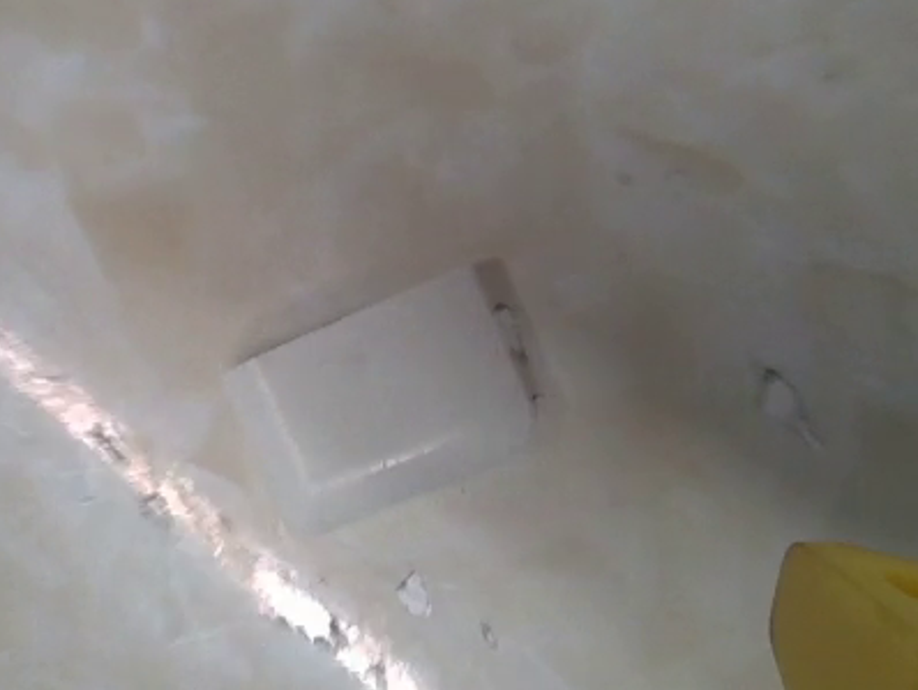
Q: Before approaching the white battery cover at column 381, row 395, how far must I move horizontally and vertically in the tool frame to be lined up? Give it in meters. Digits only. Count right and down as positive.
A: 0.002, 0.032
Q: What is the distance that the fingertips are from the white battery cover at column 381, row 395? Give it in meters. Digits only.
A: 0.086
